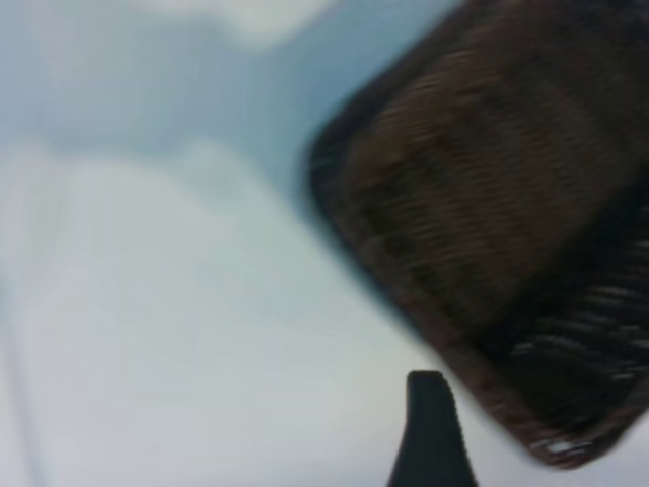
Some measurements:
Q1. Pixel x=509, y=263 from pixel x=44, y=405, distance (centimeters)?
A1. Around 25.3 cm.

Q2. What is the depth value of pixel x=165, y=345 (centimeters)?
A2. It's roughly 26.2 cm from the lens.

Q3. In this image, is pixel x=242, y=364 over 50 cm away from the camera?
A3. nope

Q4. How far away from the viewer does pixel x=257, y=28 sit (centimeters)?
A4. Close to 26.9 cm.

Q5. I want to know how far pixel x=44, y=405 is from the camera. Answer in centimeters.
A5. It's about 24.8 cm away.

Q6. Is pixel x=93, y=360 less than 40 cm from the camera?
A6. yep

